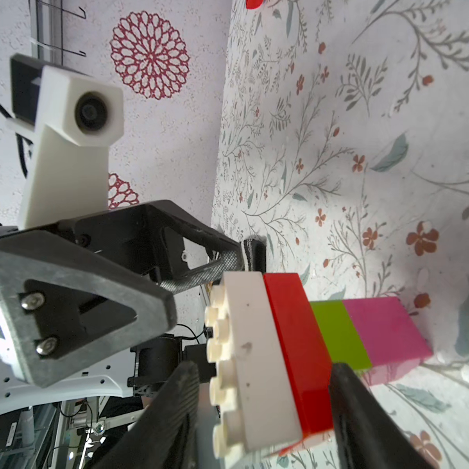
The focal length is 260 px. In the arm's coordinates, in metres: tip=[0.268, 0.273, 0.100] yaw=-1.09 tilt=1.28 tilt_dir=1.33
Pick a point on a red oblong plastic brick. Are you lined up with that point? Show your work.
Red oblong plastic brick: pixel (303, 346)
Spot straight below the gripper: (271, 378)
Gap right in the image: about -0.002 m
Gap up in the image: about 0.010 m
Image right, in the arm's axes = (cos(yaw), sin(yaw)) = (cos(-1.09), sin(-1.09)) = (0.462, -0.887)
Image up, in the arm's axes = (-sin(yaw), cos(yaw)) = (0.887, 0.462)
Move = gap right * image right + gap up * image up = -0.002 * (0.462, -0.887) + 0.010 * (0.887, 0.462) = (0.008, 0.006) m
Target = tip + move = (0.268, 0.273) + (0.008, 0.006) = (0.276, 0.279) m
Distance to move = sqrt(0.008^2 + 0.006^2) = 0.010 m
Lined up (within 0.02 m)? 0.010 < 0.02, so yes
